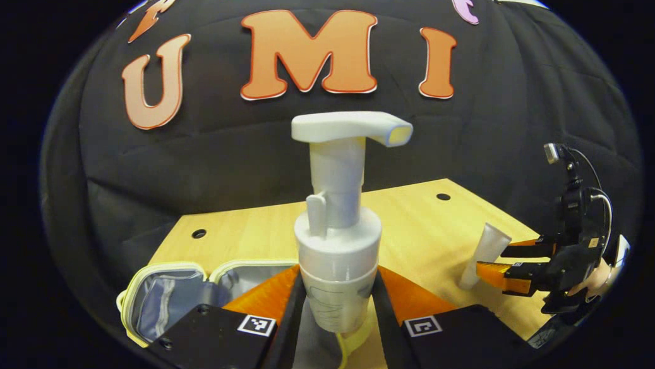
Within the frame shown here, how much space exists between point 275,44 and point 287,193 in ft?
1.680

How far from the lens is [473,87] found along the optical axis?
0.543 meters

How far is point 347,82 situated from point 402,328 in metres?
0.563

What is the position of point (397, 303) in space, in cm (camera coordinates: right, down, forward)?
(3.6, 7.2, 8.6)

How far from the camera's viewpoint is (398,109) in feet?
1.817

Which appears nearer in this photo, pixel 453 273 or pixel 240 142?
pixel 453 273

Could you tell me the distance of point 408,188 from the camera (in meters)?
0.715

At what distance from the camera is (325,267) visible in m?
0.093

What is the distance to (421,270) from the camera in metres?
0.358

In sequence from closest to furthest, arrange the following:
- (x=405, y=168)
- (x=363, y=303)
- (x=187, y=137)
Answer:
(x=363, y=303) → (x=187, y=137) → (x=405, y=168)

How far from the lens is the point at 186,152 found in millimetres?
502

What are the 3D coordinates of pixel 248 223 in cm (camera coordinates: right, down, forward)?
(-25.5, 14.0, 60.6)

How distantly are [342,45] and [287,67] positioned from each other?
0.156 meters

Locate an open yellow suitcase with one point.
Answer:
(151, 298)

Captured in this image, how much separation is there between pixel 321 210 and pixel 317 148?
30mm

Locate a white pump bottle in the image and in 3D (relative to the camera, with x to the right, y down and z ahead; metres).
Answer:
[340, 225], at (0.006, 0.022, 0.093)

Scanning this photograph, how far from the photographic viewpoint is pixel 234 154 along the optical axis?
54.6 centimetres

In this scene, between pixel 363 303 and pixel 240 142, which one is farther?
pixel 240 142

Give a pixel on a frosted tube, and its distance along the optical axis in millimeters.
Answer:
(485,254), 243 millimeters

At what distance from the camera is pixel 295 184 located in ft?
2.101

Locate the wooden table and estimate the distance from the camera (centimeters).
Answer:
(415, 219), 54.2 centimeters
